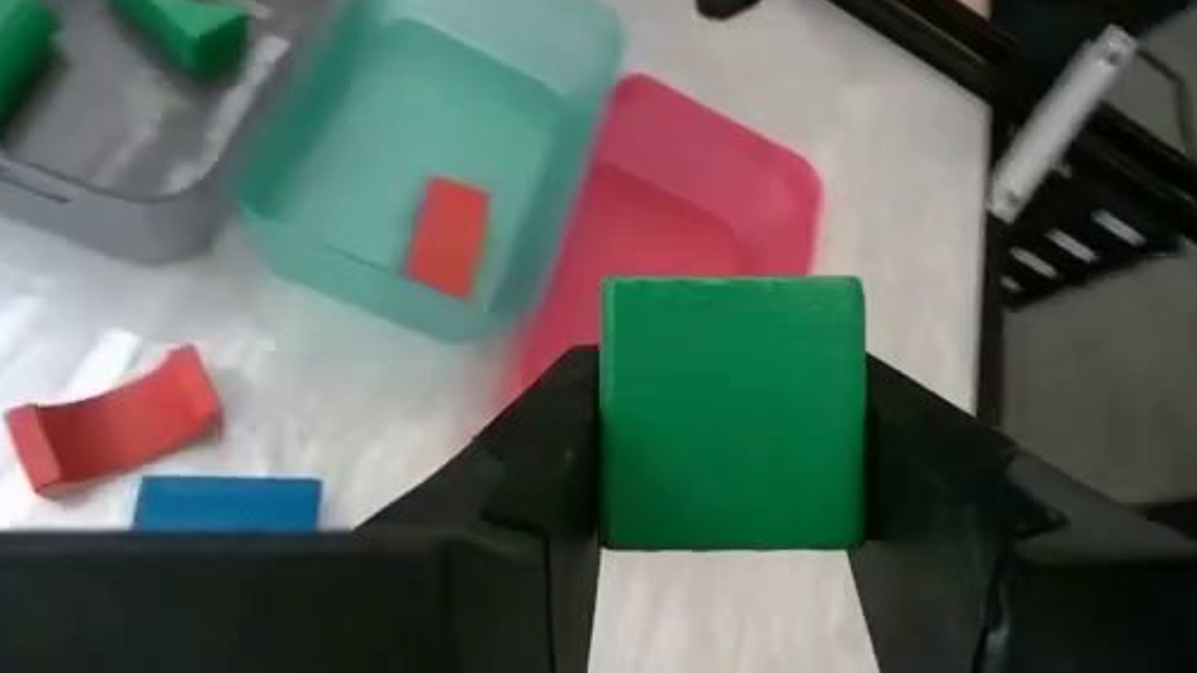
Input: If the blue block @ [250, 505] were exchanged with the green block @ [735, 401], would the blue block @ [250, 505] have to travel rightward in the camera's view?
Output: yes
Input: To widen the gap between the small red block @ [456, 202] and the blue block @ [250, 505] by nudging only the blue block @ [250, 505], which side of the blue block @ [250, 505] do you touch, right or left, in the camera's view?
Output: right
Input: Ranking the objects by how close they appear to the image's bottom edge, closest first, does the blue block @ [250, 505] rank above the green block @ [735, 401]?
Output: yes
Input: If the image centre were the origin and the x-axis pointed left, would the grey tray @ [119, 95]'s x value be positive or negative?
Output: positive
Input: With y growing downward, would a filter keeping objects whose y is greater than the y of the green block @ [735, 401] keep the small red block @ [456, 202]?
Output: no
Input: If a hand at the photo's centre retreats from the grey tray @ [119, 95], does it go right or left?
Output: right
